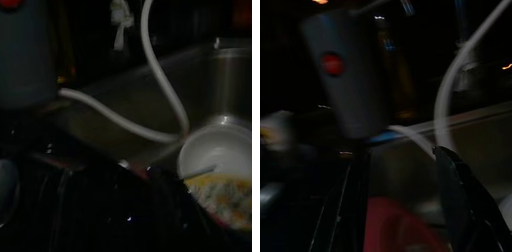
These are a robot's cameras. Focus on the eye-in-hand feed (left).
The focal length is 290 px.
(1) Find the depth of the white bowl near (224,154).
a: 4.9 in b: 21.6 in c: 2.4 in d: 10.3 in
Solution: b
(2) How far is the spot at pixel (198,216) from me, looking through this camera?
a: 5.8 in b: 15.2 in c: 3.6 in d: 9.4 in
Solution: c
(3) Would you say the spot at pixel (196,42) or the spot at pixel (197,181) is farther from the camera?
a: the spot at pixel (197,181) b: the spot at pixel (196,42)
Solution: b
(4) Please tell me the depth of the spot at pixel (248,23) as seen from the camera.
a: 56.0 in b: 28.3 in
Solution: b
